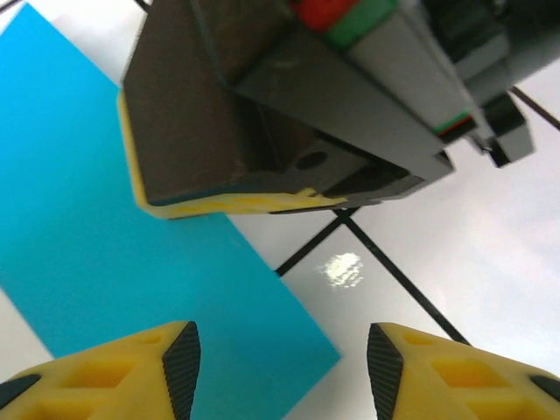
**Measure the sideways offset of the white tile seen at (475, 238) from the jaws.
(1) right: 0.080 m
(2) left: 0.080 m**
1

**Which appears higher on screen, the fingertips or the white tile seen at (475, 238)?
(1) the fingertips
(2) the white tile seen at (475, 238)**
2

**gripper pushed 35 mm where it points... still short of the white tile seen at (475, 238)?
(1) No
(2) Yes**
2

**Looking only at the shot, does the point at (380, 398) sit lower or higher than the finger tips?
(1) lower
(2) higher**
1

